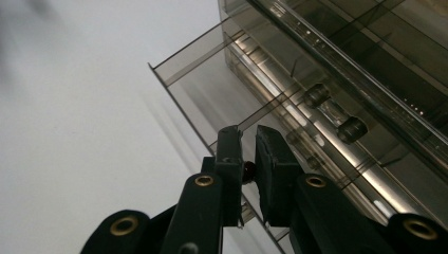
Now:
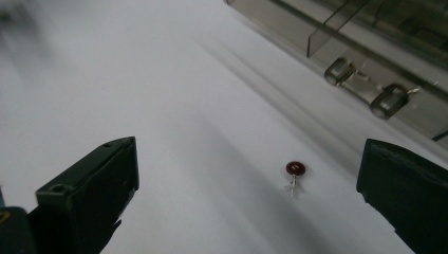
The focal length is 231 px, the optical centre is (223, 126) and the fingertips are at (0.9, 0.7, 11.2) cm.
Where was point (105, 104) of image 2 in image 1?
[55, 143]
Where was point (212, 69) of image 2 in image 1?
[151, 129]
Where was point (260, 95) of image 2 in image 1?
[183, 162]
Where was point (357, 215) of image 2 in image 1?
out of view
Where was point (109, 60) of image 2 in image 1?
[64, 100]
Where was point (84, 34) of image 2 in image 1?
[44, 65]
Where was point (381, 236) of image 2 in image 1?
out of view
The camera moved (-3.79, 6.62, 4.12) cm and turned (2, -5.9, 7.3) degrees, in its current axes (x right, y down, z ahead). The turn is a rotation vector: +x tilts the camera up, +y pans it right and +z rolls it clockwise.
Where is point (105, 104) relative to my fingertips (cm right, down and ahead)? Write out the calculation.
Match in image 1: (55, 143)
Lens distortion: small
Without the rotation = (55, 143) rotated by (-2, 5.9, -7.3) degrees = (92, 168)
Disparity in y = 168 - 104 = 64 px
Pixels from centre = 168 - 126 = 42 px
Depth = (focal length * move down - pixels from centre * move ahead) / disparity = (231 * 6.62 - 42 * 4.12) / 64 = (1529.22 - 173.04) / 64 = 1356.18 / 64 = 21.2 cm
Right of the camera ~ -11.0 cm
Down from the camera ~ -2.1 cm
Offset = (right, down, depth) - fingertips = (-11.0, -2.1, 21.2) - (0.9, 0.7, 11.2) = (-11.9, -2.8, 10.0) cm
Between the fingers? no
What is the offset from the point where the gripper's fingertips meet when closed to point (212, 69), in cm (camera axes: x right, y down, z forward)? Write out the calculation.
Match in image 1: (151, 129)
Lens distortion: small
Without the rotation = (151, 129) rotated by (-2, 5.9, -7.3) degrees = (178, 144)
Disparity in y = 144 - 69 = 75 px
Pixels from centre = 144 - 126 = 18 px
Depth = (focal length * move down - pixels from centre * move ahead) / disparity = (231 * 6.62 - 18 * 4.12) / 75 = (1529.22 - 74.16) / 75 = 1455.06 / 75 = 19.4 cm
Right of the camera = (x - centre x) * depth / focal length = (212 - 223) * 19.4 / 231 = -0.9 cm
Down from the camera = (y - centre y) * depth / focal length = (69 - 126) * 19.4 / 231 = -4.8 cm
Offset = (right, down, depth) - fingertips = (-0.9, -4.8, 19.4) - (0.9, 0.7, 11.2) = (-1.8, -5.5, 8.2) cm
Between the fingers? no
